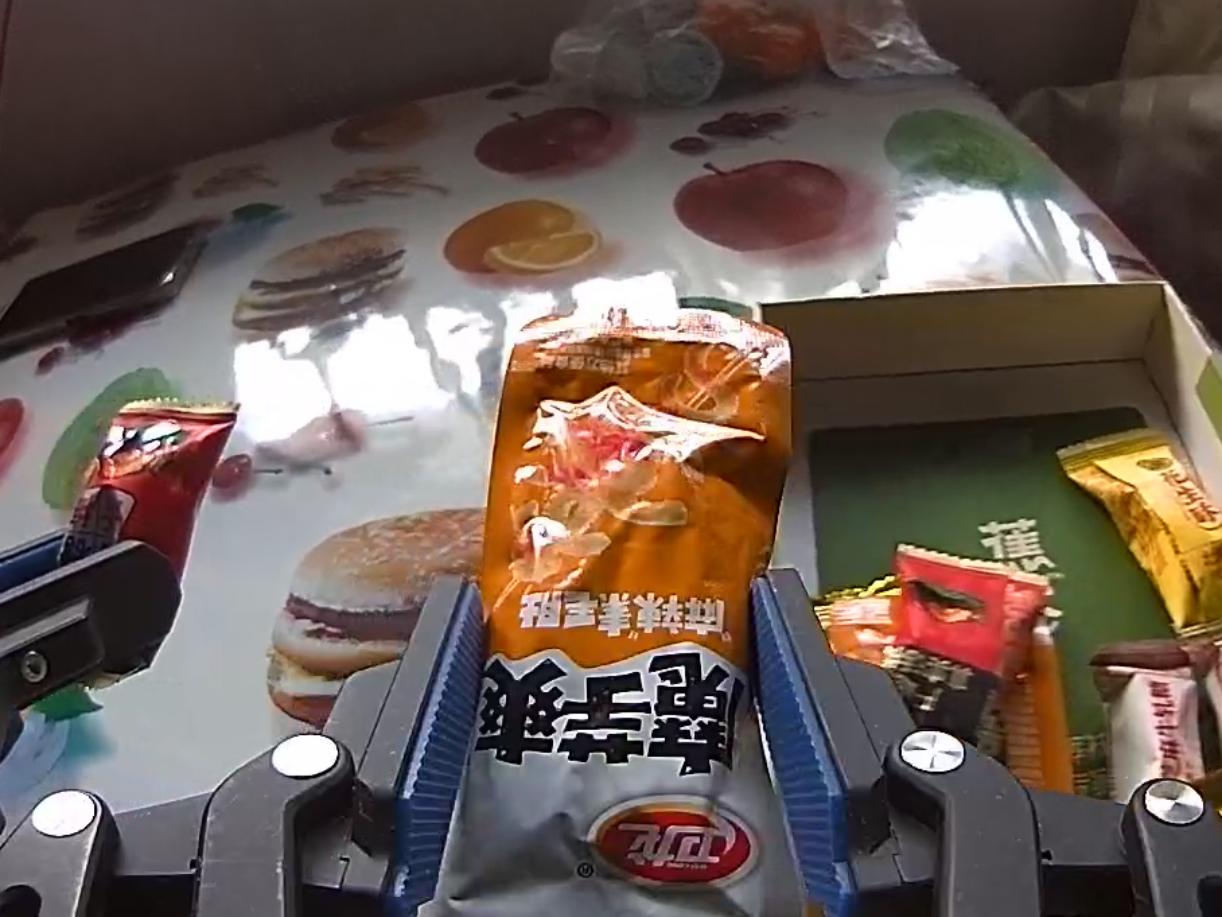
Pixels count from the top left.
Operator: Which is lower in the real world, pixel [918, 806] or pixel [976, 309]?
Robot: pixel [976, 309]
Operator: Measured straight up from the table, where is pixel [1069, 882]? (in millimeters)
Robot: roughly 117 mm
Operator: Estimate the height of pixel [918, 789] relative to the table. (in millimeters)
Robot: roughly 120 mm
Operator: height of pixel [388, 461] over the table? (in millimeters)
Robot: roughly 0 mm
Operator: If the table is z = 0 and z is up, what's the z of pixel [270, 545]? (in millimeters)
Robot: roughly 0 mm
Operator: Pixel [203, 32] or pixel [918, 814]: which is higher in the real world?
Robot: pixel [918, 814]
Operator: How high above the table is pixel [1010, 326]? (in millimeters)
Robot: roughly 25 mm
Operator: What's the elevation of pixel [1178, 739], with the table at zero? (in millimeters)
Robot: roughly 23 mm
